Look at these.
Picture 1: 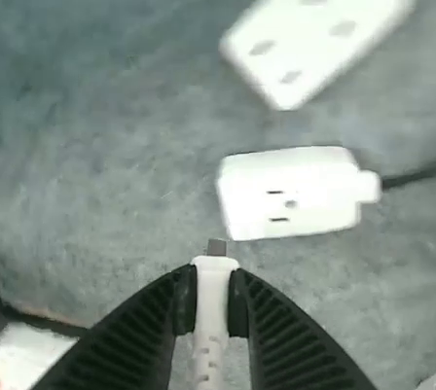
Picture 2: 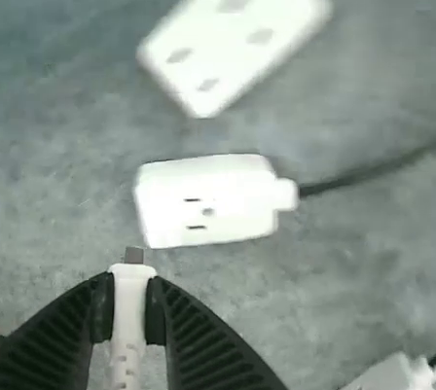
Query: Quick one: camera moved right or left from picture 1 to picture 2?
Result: right
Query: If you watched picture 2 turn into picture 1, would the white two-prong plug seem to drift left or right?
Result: right
